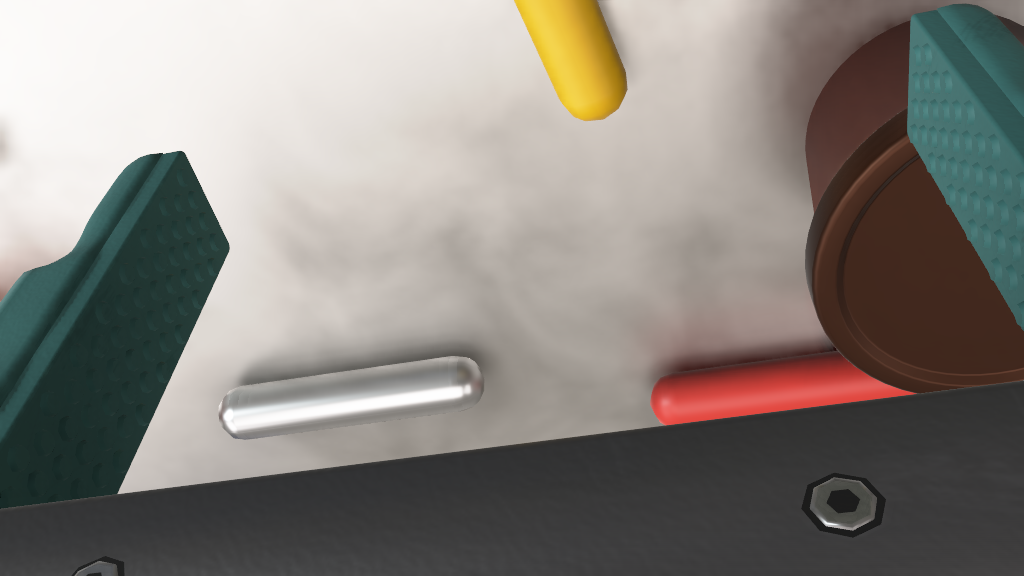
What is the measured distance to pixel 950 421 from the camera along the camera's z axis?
6.2 cm

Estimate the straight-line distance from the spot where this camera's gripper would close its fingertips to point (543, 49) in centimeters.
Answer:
8.6

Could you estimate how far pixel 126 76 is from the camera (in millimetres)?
255

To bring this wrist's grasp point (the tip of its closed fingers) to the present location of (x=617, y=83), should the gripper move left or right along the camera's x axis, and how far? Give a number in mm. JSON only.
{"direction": "right", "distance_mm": 22}

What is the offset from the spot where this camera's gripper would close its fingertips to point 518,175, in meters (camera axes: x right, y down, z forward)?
(-0.002, -0.008, 0.118)

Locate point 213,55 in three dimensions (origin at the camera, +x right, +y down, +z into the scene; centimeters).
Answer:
(-7.8, -6.0, 25.0)

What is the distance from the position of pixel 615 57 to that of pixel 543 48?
18mm

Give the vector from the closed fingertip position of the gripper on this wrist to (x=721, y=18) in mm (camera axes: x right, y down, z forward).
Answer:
(48, -44, 88)

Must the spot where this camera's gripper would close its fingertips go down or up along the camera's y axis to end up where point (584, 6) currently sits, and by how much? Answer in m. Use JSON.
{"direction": "up", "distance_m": 0.042}

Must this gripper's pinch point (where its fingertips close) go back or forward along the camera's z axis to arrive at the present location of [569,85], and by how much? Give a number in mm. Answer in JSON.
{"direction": "forward", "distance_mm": 82}

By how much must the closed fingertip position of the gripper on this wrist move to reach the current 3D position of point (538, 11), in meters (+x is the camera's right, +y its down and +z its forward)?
(0.002, -0.041, 0.071)

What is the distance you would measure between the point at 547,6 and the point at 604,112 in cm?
3.1

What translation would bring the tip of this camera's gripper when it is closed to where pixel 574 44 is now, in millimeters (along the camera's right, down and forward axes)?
(11, -34, 75)

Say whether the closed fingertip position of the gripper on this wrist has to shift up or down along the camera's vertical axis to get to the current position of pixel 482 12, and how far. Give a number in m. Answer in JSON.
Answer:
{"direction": "up", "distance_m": 0.046}

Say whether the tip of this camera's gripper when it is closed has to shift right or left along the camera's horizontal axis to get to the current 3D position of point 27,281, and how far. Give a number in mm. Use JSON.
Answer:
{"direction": "left", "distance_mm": 69}

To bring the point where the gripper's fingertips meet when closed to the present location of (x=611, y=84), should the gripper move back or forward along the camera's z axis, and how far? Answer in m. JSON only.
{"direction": "forward", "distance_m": 0.083}

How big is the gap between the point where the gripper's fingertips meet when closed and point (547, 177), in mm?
119

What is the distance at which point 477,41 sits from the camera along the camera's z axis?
24.5 centimetres

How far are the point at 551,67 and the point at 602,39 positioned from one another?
0.014 meters

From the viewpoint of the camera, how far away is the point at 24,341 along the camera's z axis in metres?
0.117
